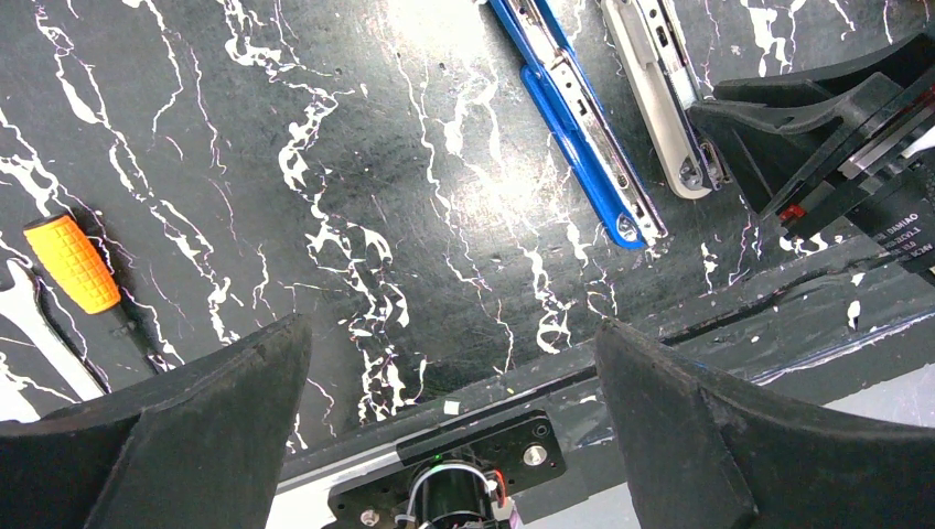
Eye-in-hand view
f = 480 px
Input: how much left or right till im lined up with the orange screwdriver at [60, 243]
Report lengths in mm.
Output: 238 mm left
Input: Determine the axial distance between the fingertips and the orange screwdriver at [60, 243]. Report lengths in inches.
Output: about 4.4 in
